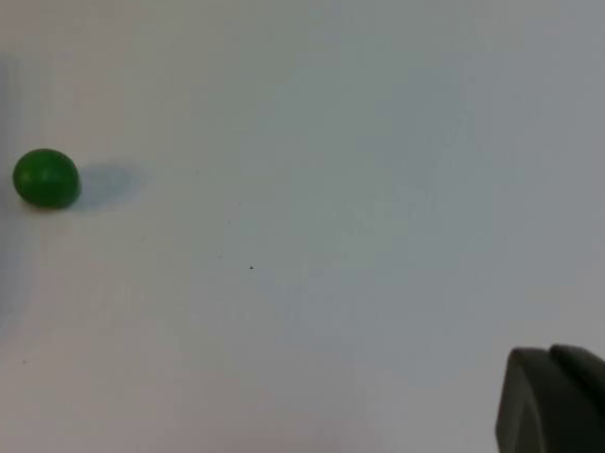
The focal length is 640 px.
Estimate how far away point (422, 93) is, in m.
0.528
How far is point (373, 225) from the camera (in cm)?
45.5
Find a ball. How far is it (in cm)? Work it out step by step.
Pixel: (46, 177)
Edge pixels: (46, 149), (46, 208)
Apparent size = 208 - 149 = 59 px
Real size ~ 4.3 cm
Depth = focal length * real size / apparent size = 640 * 4.3 / 59 = 46.6 cm
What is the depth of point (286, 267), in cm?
44.0
